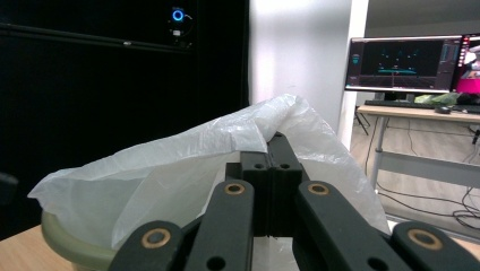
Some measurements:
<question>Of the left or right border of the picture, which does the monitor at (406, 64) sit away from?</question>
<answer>Left.</answer>
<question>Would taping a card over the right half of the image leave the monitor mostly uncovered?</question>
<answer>No.</answer>
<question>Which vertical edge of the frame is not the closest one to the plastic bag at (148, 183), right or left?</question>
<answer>Right.</answer>
